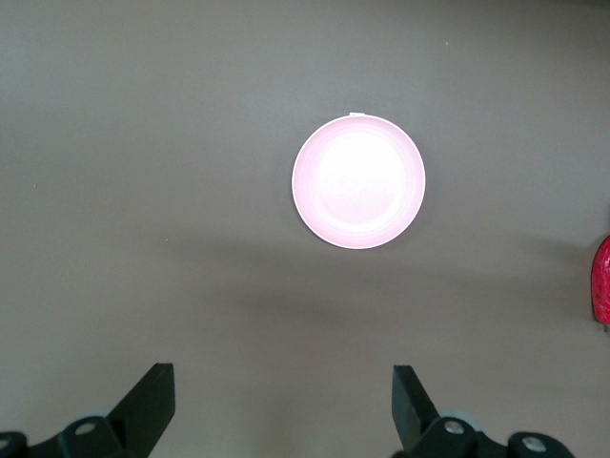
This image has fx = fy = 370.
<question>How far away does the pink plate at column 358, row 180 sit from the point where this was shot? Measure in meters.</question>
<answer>The camera is 0.565 m from the pink plate at column 358, row 180.</answer>
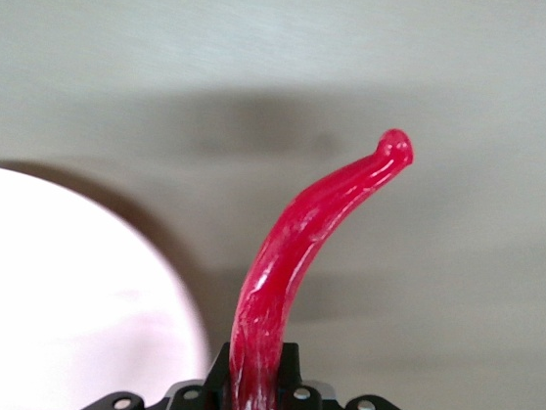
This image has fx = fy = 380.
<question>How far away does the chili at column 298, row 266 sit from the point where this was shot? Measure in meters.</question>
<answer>The camera is 0.127 m from the chili at column 298, row 266.</answer>
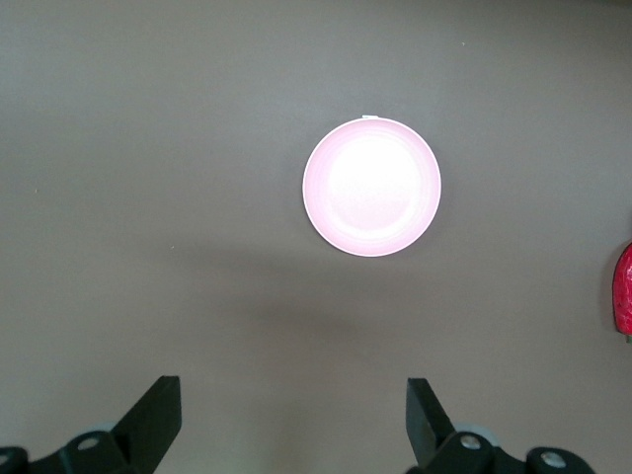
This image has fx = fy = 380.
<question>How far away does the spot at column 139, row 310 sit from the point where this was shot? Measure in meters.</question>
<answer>The camera is 0.603 m from the spot at column 139, row 310.</answer>
